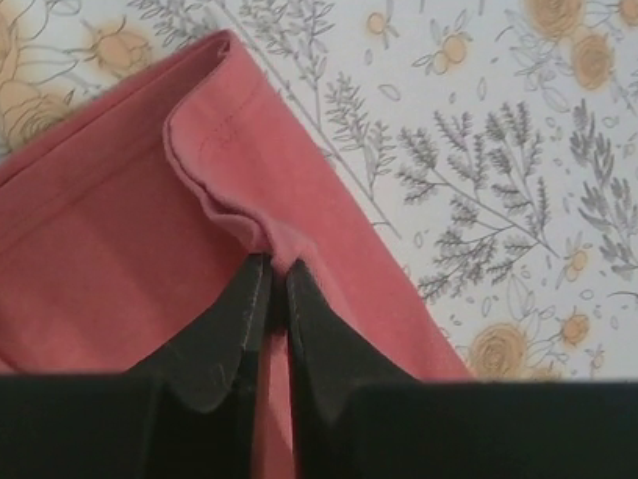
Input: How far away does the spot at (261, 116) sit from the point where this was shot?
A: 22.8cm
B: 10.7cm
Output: A
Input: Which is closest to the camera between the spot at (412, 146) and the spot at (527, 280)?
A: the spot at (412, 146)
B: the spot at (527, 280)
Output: A
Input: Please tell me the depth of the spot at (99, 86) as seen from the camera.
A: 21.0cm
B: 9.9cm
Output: A
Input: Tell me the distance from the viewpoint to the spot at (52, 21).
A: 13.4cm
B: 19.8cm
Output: B
